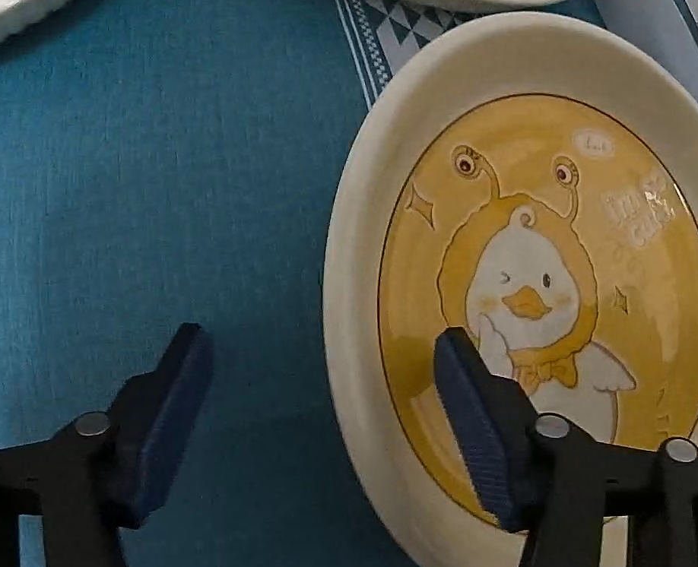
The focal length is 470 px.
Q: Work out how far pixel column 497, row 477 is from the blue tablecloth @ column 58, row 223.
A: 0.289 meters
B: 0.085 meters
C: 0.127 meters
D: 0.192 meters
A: C
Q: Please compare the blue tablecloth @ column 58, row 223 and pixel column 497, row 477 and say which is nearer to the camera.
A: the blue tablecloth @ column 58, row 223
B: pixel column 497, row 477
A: B
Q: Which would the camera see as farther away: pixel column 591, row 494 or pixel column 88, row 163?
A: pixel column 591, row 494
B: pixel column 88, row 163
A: B
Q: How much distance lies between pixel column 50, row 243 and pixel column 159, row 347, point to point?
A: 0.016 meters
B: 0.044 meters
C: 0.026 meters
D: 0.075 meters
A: B
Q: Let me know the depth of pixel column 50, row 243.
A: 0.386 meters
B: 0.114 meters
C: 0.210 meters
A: B
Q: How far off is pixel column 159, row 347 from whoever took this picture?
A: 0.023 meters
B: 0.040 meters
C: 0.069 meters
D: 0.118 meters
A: D
